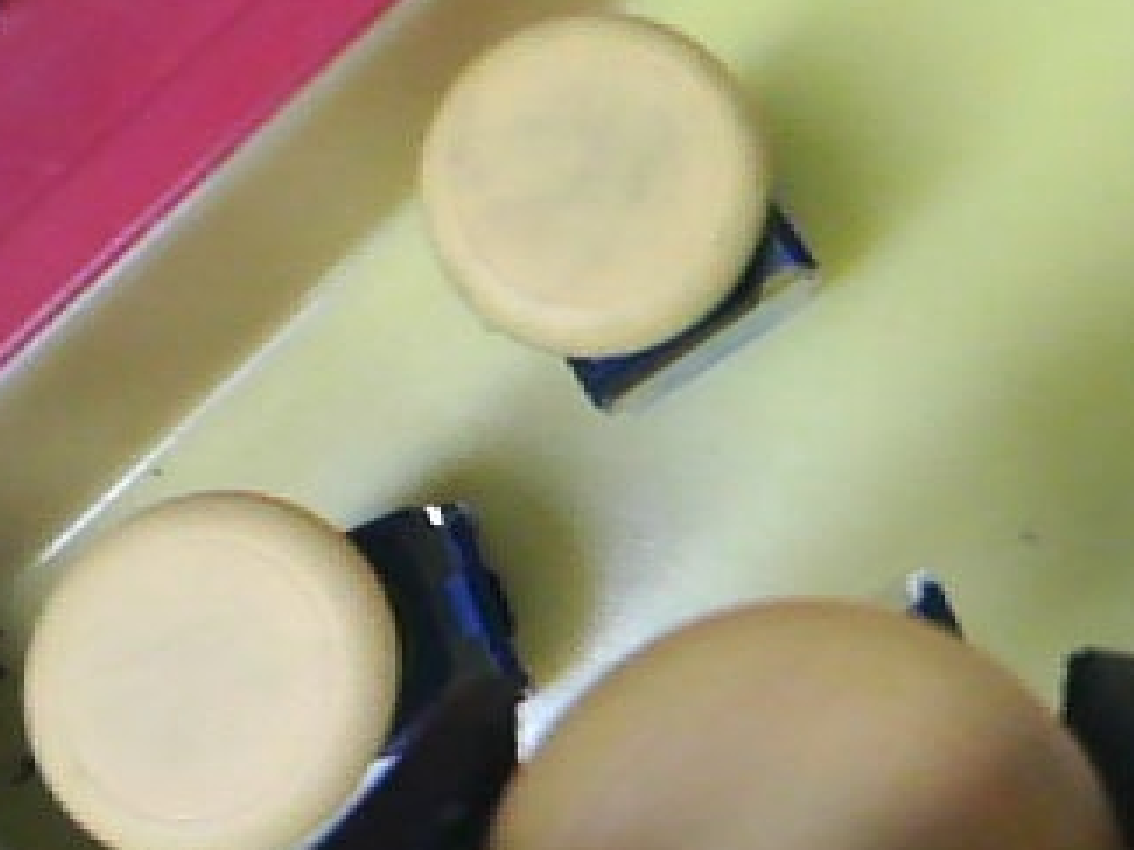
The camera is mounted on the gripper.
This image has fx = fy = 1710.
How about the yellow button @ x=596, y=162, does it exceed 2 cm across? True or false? true
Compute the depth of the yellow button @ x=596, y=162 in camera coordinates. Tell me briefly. The scene depth at the yellow button @ x=596, y=162 is 19.0 cm.
